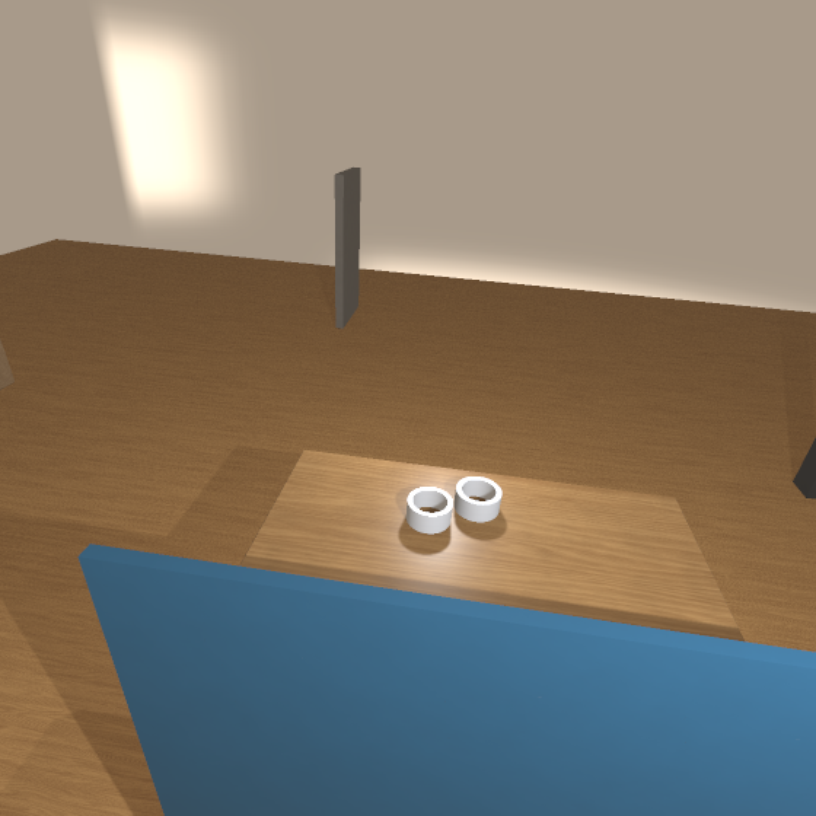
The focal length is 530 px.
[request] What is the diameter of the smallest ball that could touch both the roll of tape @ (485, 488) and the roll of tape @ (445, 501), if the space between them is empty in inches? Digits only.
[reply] 0.7
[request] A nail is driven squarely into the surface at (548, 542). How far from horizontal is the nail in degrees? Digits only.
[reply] 90
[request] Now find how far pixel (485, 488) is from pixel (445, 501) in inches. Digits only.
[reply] 4.6
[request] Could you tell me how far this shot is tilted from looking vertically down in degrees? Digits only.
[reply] 61
